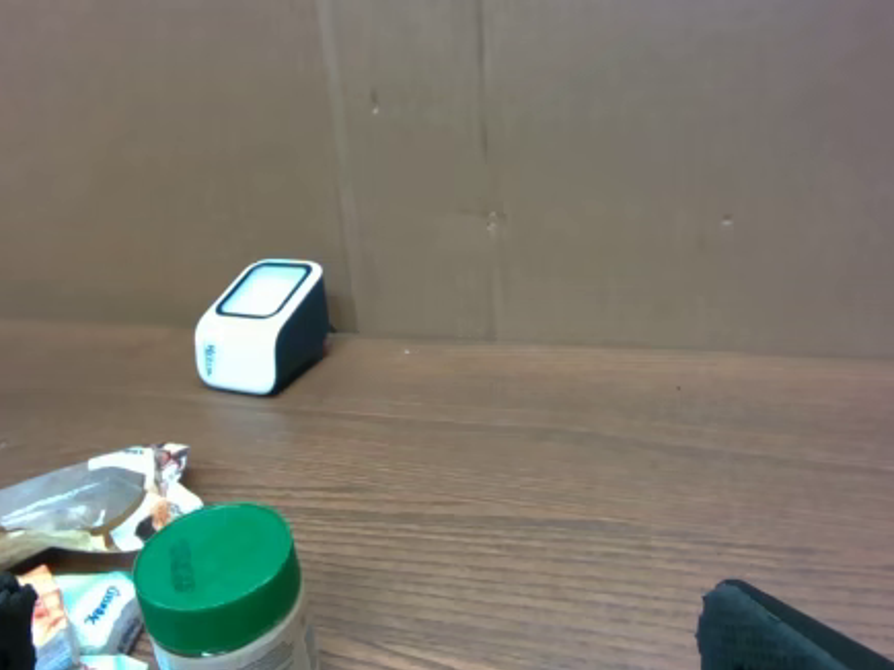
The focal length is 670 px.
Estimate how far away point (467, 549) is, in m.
0.384
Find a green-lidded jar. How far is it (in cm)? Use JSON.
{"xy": [220, 619], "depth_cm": 24.9}
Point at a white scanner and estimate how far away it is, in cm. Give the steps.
Pixel: (262, 325)
Opposite edges: (196, 327), (331, 327)
Apparent size = 331 − 196 = 135 px
Real size ≈ 12.8 cm
Distance = focal length × real size / apparent size = 670 × 12.8 / 135 = 63.5 cm
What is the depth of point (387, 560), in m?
0.384
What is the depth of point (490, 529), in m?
0.399
